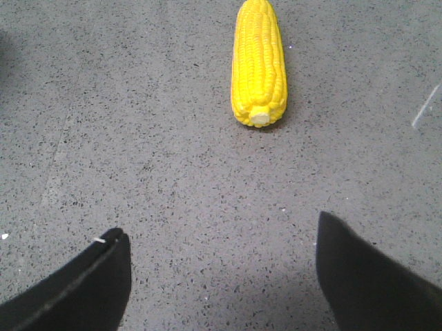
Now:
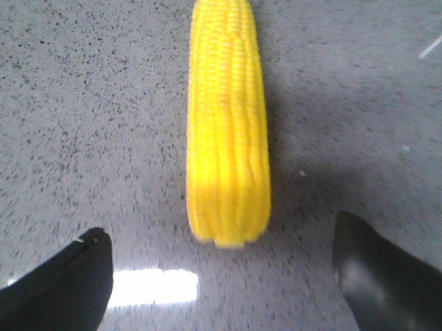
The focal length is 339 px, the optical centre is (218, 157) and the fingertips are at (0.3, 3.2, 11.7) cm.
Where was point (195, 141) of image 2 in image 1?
[238, 59]
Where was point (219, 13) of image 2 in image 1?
[255, 5]
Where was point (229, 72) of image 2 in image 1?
[260, 25]
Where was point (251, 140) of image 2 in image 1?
[274, 56]
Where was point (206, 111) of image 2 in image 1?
[245, 44]
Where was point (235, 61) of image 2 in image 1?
[264, 22]
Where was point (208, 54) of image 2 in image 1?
[247, 21]
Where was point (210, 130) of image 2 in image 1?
[248, 51]
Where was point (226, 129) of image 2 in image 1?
[258, 48]
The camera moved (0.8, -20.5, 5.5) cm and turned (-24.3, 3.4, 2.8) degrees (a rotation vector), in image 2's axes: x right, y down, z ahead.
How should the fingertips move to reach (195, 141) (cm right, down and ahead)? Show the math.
Same point in image 1: (238, 59)
Lens distortion: small
Corrected for the turn = (238, 59) rotated by (24.3, -3.4, -2.8) degrees = (210, -132)
Parallax in y = -132 - 141 = -273 px
Pixels from centre = -132 - 157 = -289 px
Depth = (focal length × move down - pixels from centre × move ahead) / parallax = (339 × (-20.5) - (-289) × 5.5) / (-273) = (-6949.5 - (-1589.5)) / (-273) = -5360 / (-273) = 19.6 cm
Right of the camera = (x - centre x) × depth / focal length = (195 - 218) × 19.6 / 339 = -1.3 cm
Down from the camera = (y - centre y) × depth / focal length = (141 - 157) × 19.6 / 339 = -0.9 cm
Offset = (right, down, depth) - fingertips = (-1.3, -0.9, 19.6) - (0.3, 3.2, 11.7) = (-1.6, -4.1, 7.9) cm
Between the fingers? no
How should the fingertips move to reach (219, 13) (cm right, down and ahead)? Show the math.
Same point in image 1: (255, 5)
Lens distortion: small
Corrected for the turn = (255, 5) rotated by (24.3, -3.4, -2.8) degrees = (230, -226)
Parallax in y = -226 - 13 = -239 px
Pixels from centre = -226 - 157 = -383 px
Depth = (focal length × move down - pixels from centre × move ahead) / parallax = (339 × (-20.5) - (-383) × 5.5) / (-239) = (-6949.5 - (-2106.5)) / (-239) = -4843 / (-239) = 20.3 cm
Right of the camera = (x - centre x) × depth / focal length = (219 - 218) × 20.3 / 339 = 0.1 cm
Down from the camera = (y - centre y) × depth / focal length = (13 - 157) × 20.3 / 339 = -8.6 cm
Offset = (right, down, depth) - fingertips = (0.1, -8.6, 20.3) - (0.3, 3.2, 11.7) = (-0.2, -11.8, 8.6) cm
Between the fingers? no
